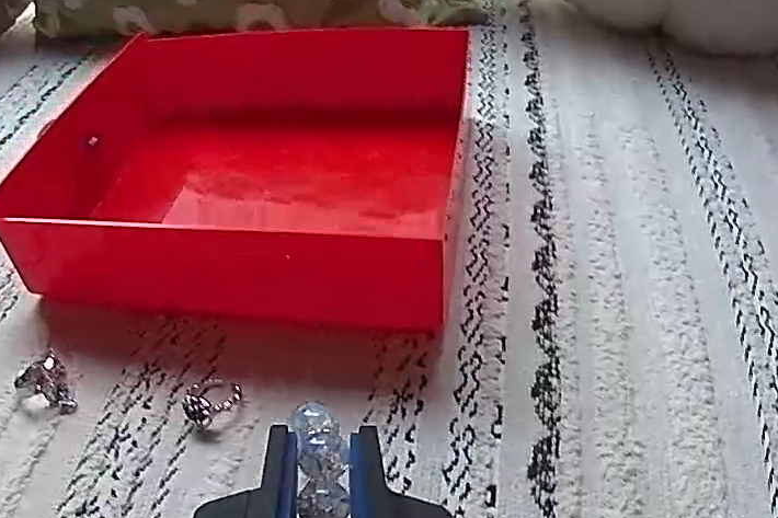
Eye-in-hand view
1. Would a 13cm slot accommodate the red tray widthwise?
No.
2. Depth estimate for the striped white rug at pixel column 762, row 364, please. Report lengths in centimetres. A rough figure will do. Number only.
22
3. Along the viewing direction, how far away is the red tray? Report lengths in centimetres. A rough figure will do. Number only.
26
